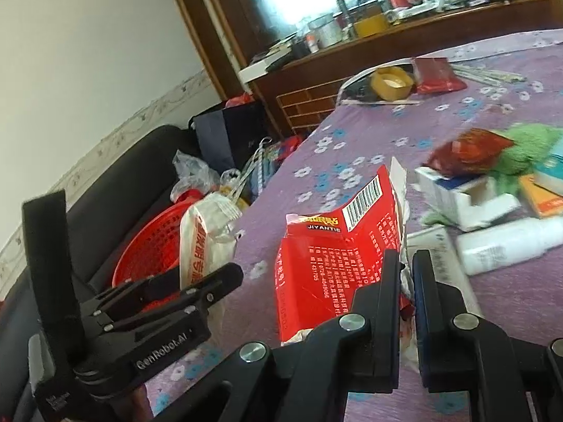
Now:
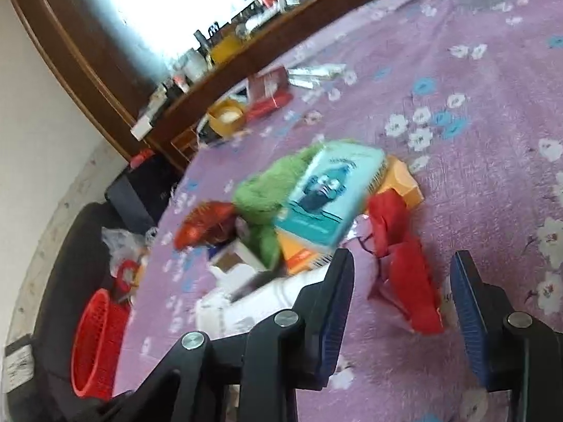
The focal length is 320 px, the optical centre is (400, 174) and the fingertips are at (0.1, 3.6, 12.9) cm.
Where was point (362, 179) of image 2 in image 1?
out of view
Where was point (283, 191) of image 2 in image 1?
[539, 148]
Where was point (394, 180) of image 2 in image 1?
out of view
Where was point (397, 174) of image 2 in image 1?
out of view
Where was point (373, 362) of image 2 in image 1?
out of view
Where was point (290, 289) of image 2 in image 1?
[551, 226]
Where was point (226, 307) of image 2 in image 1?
[458, 236]
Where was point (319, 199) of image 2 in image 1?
out of view
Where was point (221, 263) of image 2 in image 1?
[470, 191]
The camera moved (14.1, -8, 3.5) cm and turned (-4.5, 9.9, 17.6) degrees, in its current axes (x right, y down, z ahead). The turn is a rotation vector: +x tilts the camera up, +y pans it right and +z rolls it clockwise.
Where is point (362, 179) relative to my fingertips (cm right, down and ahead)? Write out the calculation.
Same point in image 1: out of view, so can't triangulate
Depth ≈ 19.9 cm
Right of the camera = (x − centre x) × depth / focal length = (362 − 400) × 19.9 / 320 = -2.4 cm
Down from the camera = (y − centre y) × depth / focal length = (179 − 174) × 19.9 / 320 = 0.3 cm
From the fingertips = (right, down, depth) − fingertips = (-2.4, 0.3, 19.9) − (0.1, 3.6, 12.9) = (-2.5, -3.3, 7.0) cm
Would the fingertips close on that exact spot? no
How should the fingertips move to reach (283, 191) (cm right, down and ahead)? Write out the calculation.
Same point in image 1: (539, 148)
Lens distortion: too large to triangulate
Depth ≈ 22.4 cm
Right of the camera ≈ -8.6 cm
Down from the camera ≈ 1.2 cm
From the fingertips = (right, down, depth) − fingertips = (-8.6, 1.2, 22.4) − (0.1, 3.6, 12.9) = (-8.7, -2.4, 9.5) cm
Would the fingertips close on that exact spot? no
